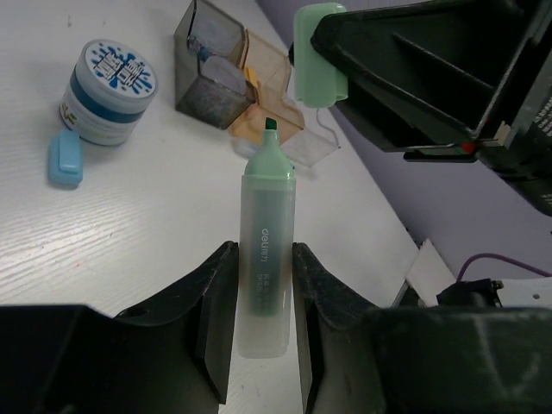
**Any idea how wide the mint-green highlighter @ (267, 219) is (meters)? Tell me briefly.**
The physical width of the mint-green highlighter @ (267, 219) comes out to 0.022 meters.

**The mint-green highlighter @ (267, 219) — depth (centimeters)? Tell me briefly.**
The mint-green highlighter @ (267, 219) lies at roughly 13.8 centimeters from the camera.

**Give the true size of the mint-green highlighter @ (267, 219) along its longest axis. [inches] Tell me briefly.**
The object referred to as the mint-green highlighter @ (267, 219) is roughly 4.1 inches long.

